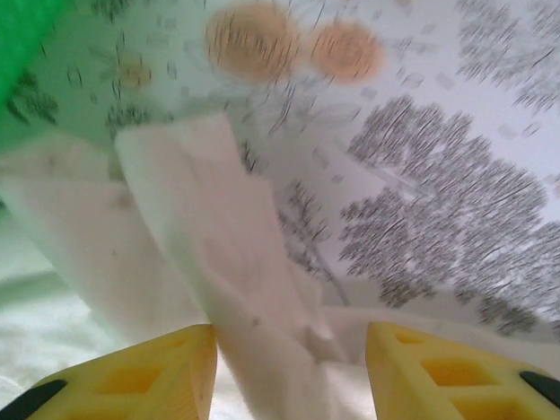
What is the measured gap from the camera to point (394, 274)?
0.469 feet

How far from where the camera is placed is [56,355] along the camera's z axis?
0.127 metres

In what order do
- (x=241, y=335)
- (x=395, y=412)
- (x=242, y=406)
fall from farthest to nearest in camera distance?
(x=242, y=406) → (x=241, y=335) → (x=395, y=412)

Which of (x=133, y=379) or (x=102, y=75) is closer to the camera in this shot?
(x=133, y=379)

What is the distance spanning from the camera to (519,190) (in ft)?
0.504

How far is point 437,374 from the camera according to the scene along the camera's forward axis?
0.072m

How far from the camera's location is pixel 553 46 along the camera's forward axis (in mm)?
167

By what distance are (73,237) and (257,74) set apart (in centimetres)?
9.6

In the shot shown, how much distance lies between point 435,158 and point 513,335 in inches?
3.20

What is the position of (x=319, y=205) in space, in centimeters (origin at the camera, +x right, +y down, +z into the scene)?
(1.6, -0.2, 14.4)

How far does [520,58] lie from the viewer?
164mm

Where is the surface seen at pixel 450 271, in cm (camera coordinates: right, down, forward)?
(7.2, 2.6, 14.5)

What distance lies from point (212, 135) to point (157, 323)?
0.238 ft

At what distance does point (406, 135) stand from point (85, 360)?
15.6cm

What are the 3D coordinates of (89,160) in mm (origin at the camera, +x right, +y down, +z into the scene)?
(-72, -19, 133)

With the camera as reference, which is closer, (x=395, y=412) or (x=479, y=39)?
(x=395, y=412)

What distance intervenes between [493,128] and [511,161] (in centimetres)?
1.7

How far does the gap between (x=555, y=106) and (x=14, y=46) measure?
0.226 metres

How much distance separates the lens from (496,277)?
147 mm

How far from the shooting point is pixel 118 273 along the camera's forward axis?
0.124 metres

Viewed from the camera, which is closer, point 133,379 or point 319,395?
point 133,379

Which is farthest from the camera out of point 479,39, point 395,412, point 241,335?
point 479,39

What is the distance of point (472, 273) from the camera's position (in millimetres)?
146
